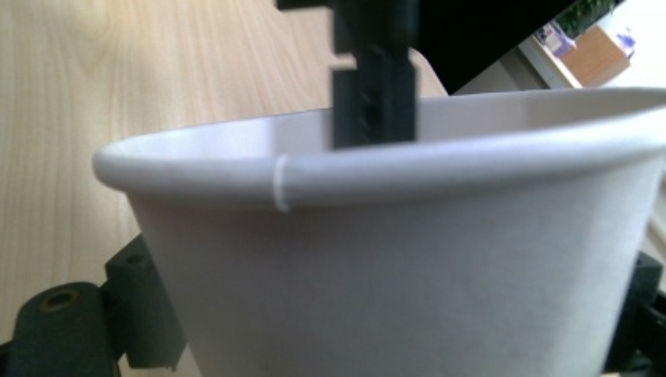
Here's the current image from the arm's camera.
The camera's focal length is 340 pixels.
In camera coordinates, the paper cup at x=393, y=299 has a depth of 1.9 in.
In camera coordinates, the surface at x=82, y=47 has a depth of 8.4 in.
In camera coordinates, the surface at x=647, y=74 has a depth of 144.8 in.
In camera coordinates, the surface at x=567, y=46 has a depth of 71.0 in.
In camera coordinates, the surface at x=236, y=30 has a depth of 12.8 in.
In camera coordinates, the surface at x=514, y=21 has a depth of 45.7 in.
